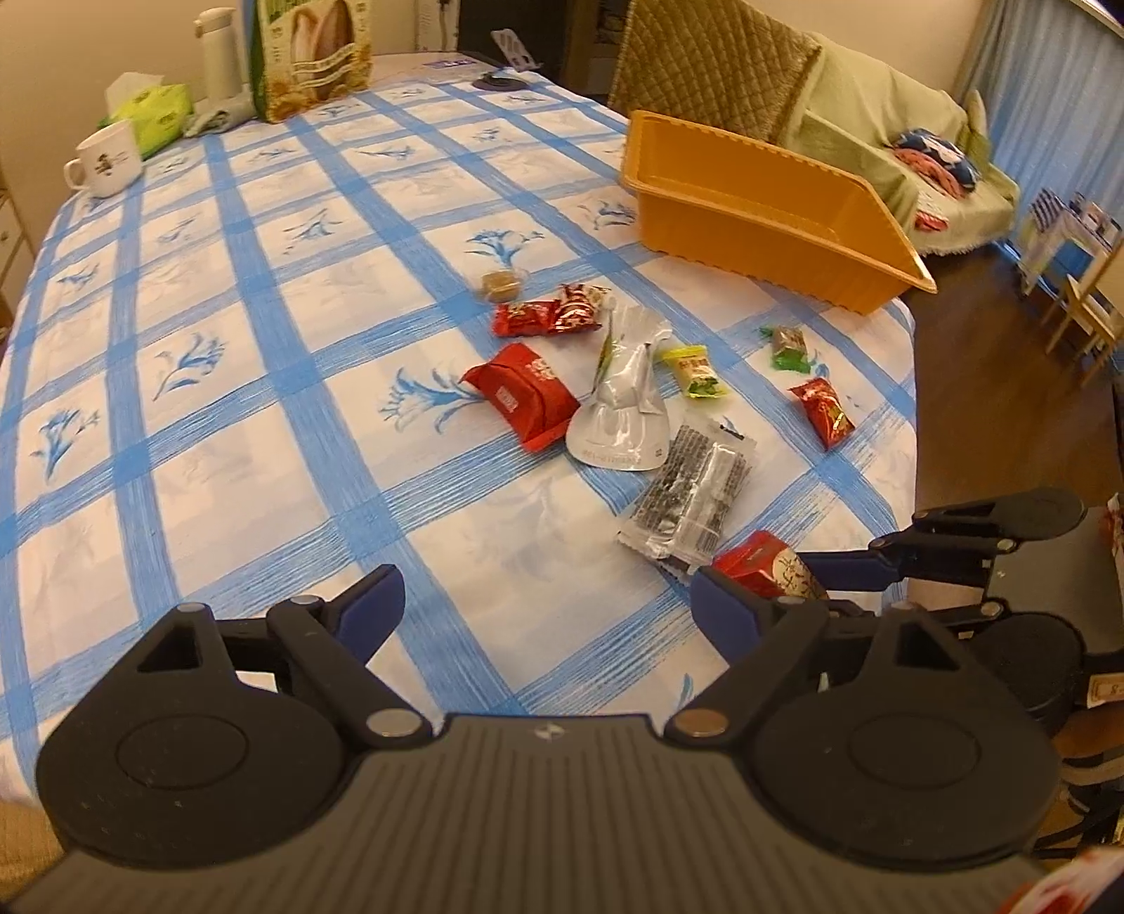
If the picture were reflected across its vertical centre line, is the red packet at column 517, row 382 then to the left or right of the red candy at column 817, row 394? right
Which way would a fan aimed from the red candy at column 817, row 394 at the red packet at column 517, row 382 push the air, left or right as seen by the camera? left
